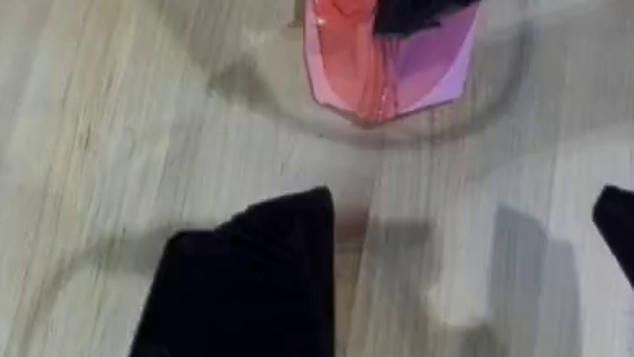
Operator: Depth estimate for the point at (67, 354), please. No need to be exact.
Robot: 28 centimeters.
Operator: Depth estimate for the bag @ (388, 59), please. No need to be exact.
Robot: 25 centimeters.
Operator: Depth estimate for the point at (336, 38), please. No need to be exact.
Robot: 25 centimeters.
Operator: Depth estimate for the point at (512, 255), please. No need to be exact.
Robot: 30 centimeters.
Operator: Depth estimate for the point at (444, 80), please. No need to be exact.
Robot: 29 centimeters.
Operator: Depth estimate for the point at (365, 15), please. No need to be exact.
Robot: 23 centimeters.
